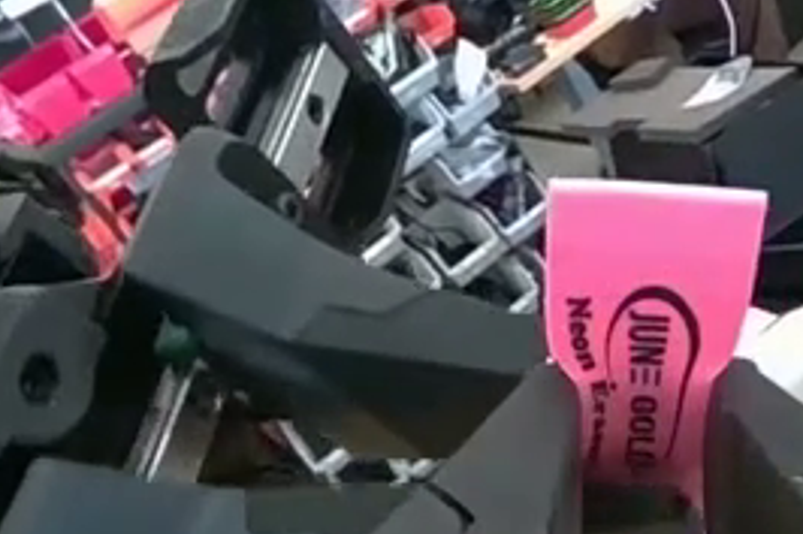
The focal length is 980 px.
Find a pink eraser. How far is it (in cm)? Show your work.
Location: (650, 242)
Opposite edges: (546, 324), (735, 348)
Apparent span = √((735 − 546)² + (348 − 324)²) = 191 px
True span ≈ 1.9 cm
Distance = focal length × true span ÷ apparent span = 980 × 1.9 ÷ 191 = 9.7 cm
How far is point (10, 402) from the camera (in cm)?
12.8
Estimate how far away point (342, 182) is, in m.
0.203
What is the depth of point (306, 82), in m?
0.184
